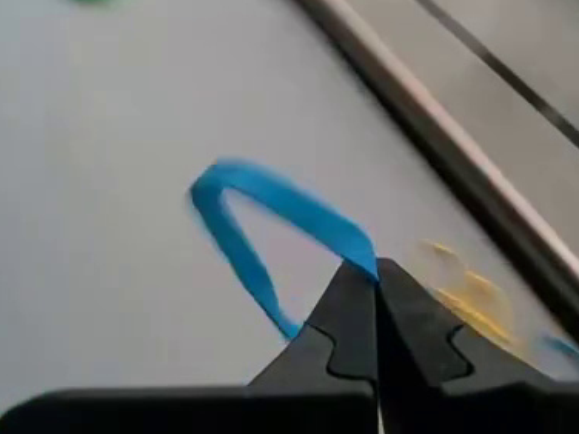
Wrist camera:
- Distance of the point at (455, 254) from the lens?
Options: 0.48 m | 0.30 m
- 0.30 m
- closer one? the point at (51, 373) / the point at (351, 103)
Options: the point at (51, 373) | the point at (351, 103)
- the point at (51, 373)
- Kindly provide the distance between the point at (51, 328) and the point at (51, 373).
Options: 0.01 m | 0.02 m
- 0.02 m
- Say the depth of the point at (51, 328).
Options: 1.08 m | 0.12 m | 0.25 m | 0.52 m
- 0.25 m
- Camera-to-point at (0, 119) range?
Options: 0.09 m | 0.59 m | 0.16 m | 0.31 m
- 0.31 m
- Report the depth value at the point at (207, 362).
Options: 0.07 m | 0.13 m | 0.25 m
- 0.25 m
